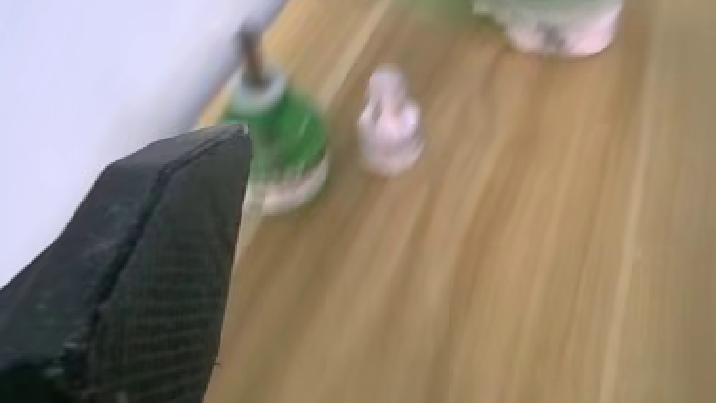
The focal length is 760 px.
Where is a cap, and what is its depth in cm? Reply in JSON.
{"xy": [392, 119], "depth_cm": 30.2}
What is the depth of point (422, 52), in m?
0.358
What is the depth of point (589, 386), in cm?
23.9
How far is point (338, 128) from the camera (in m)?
0.321
